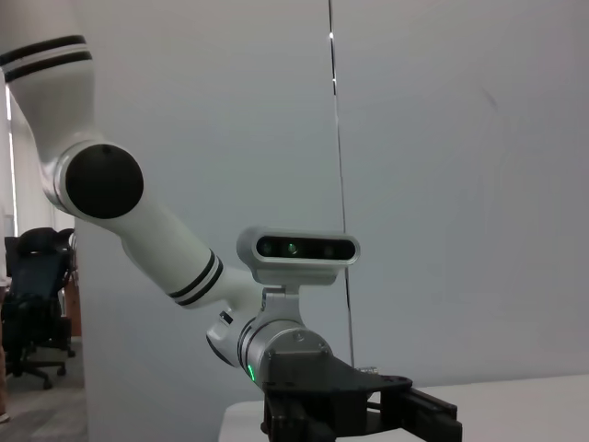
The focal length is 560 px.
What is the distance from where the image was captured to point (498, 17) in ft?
2.743

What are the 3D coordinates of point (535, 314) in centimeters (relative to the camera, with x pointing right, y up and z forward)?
(34.9, -13.7, 83.8)

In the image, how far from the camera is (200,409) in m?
0.805

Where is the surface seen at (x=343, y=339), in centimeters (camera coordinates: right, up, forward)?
(6.4, -17.4, 82.6)

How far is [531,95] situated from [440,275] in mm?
301

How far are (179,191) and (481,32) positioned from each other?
0.505 meters

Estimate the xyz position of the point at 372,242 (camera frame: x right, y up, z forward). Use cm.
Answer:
(10.7, -3.0, 83.2)

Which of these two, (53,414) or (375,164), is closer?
(375,164)

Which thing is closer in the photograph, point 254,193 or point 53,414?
point 254,193

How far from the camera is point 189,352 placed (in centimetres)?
80.5

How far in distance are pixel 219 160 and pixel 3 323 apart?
279.5 cm

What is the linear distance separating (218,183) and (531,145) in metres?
0.469

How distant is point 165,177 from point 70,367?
2.953m

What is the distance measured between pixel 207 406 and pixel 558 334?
1.730ft

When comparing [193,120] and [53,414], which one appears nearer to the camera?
[193,120]

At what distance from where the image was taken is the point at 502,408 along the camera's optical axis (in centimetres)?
72.0

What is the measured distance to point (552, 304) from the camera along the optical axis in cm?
83.8

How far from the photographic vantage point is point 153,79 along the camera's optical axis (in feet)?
2.690

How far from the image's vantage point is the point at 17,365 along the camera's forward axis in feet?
10.192

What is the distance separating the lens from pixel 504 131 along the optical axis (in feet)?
2.744

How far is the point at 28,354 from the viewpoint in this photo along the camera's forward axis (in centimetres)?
324.9
